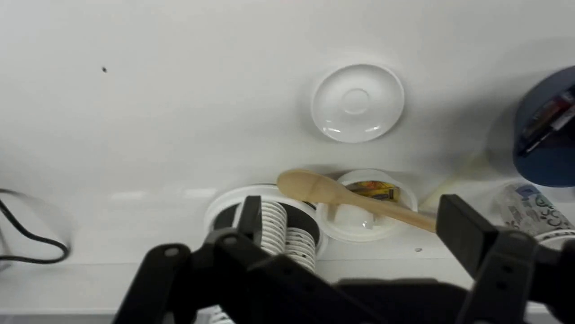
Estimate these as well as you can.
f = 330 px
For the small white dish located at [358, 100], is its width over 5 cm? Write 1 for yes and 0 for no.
1
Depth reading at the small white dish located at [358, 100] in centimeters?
43.8 cm
